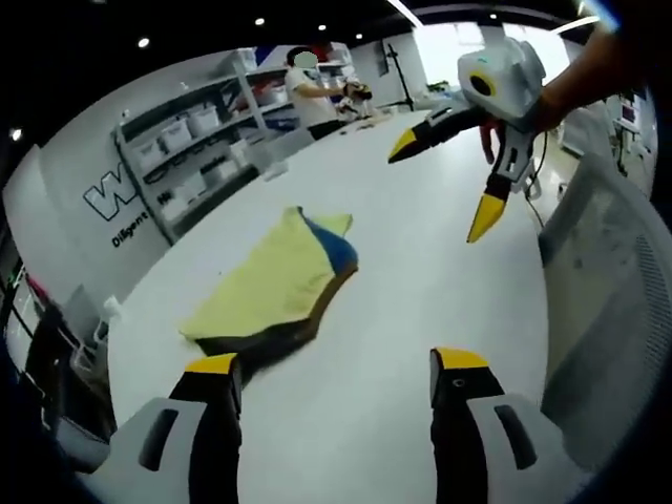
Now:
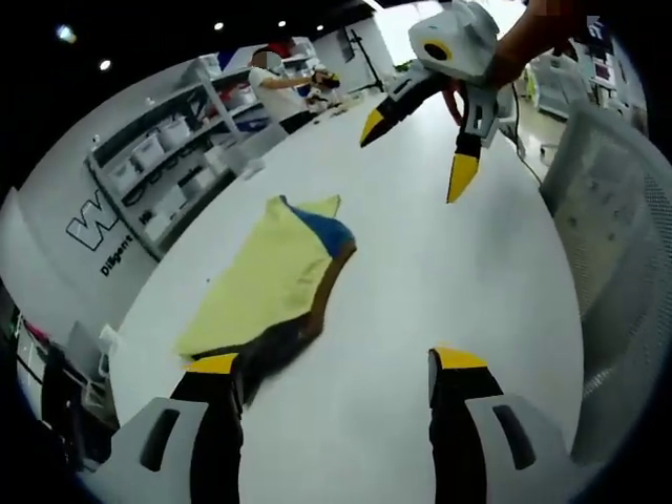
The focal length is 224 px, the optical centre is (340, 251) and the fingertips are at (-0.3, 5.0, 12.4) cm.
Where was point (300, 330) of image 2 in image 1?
[297, 333]
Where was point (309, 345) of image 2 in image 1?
[303, 346]
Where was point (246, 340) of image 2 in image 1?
[248, 334]
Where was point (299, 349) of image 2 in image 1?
[294, 348]
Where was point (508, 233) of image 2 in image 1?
[499, 271]
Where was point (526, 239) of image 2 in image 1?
[514, 276]
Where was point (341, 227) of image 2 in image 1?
[348, 247]
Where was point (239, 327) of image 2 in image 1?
[243, 321]
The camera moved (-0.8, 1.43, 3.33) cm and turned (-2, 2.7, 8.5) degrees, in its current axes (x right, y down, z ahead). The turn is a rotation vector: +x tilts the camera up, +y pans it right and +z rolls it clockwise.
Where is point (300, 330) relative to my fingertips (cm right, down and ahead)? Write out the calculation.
In image 1: (297, 333)
Lens distortion: small
Without the rotation = (297, 333) rotated by (2, -2.7, -8.5) degrees = (299, 331)
Disparity in x = 299 - 300 = -1 px, too small to triangulate
Estimated depth ~ 23.2 cm
Right of the camera ~ -4.3 cm
Down from the camera ~ 8.7 cm
From the fingertips = (right, down, depth) - fingertips = (-4.3, 8.7, 23.2) - (-0.3, 5.0, 12.4) = (-4.0, 3.7, 10.8) cm
Would the fingertips close on that exact spot? no
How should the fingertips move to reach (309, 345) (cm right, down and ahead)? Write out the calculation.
In image 1: (303, 346)
Lens distortion: small
Without the rotation = (303, 346) rotated by (2, -2.7, -8.5) degrees = (307, 343)
Disparity in x = 307 - 309 = -2 px, too small to triangulate
Estimated depth ~ 22.2 cm
Right of the camera ~ -3.3 cm
Down from the camera ~ 10.1 cm
From the fingertips = (right, down, depth) - fingertips = (-3.3, 10.1, 22.2) - (-0.3, 5.0, 12.4) = (-3.0, 5.1, 9.8) cm
Would the fingertips close on that exact spot? no
